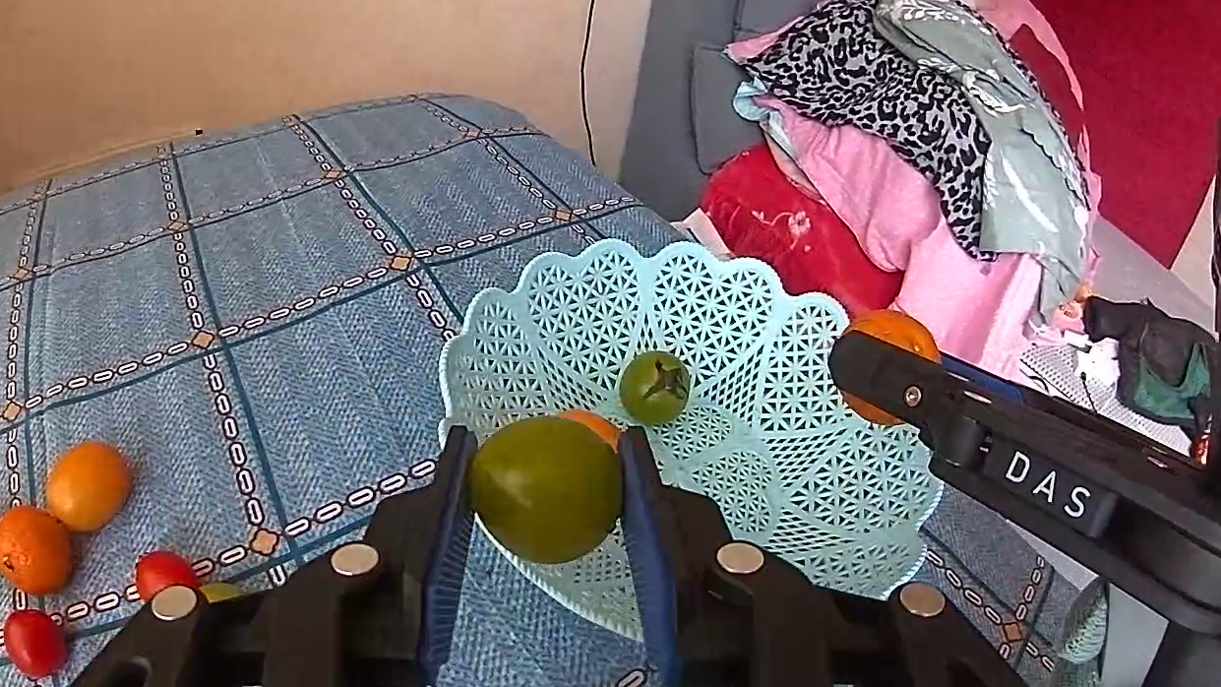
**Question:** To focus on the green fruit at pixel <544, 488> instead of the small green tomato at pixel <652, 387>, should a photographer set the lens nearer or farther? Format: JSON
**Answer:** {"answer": "nearer"}

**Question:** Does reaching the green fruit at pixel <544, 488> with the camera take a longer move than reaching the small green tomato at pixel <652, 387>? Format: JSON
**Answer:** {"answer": "no"}

